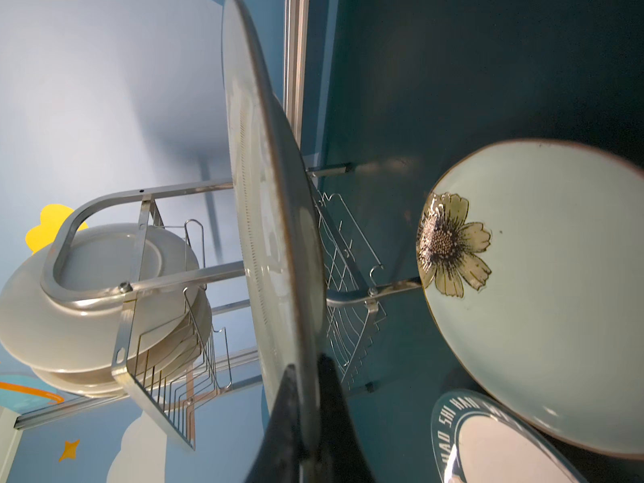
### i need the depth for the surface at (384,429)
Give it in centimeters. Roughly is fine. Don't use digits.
Fifty-one centimetres.

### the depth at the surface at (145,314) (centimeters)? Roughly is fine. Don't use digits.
Twenty-seven centimetres.

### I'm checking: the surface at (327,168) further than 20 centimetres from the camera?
Yes.

